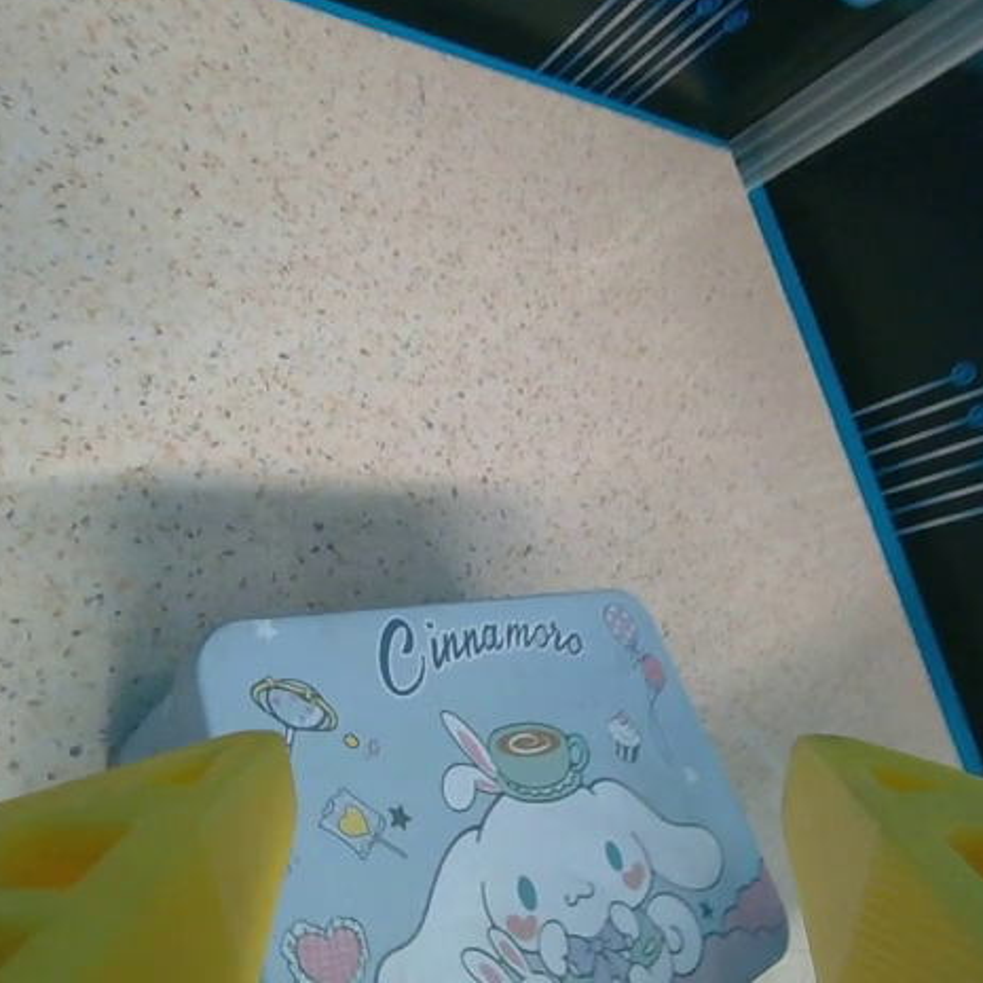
In its own frame, the gripper should go toward the pale blue cartoon tin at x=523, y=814 by 0.004m to the left and 0.111m down.
For the fingertips to be even with the pale blue cartoon tin, the arm must advance 0.090m.
